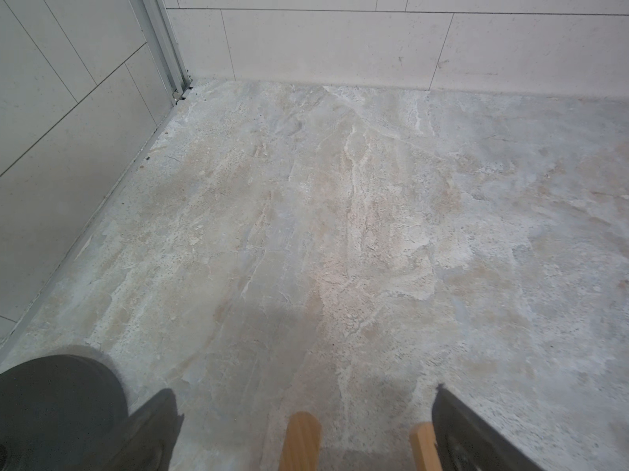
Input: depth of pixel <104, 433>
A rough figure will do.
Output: 0.15 m
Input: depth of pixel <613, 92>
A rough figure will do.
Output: 0.37 m
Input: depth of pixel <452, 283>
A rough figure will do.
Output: 0.21 m
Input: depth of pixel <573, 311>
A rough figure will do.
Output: 0.20 m
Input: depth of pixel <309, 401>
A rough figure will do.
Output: 0.17 m
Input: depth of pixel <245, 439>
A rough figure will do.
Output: 0.16 m
